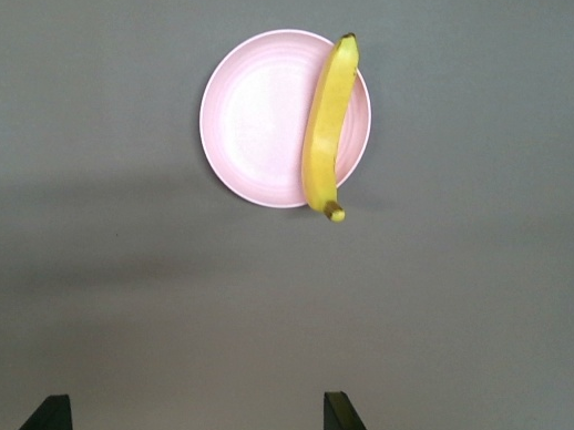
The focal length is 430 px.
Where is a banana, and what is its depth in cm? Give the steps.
Position in the image: (328, 128)
Edge pixels: (321, 211), (337, 43)
Span in the image = sqrt((337 - 321)^2 + (211 - 43)^2) = 169 px
True span ≈ 17.6 cm
Depth = focal length * true span / span in the image = 430 * 17.6 / 169 = 44.8 cm
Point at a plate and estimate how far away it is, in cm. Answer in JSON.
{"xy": [256, 120], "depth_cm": 50.4}
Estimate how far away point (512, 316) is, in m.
0.586
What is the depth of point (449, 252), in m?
0.559
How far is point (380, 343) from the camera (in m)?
0.592
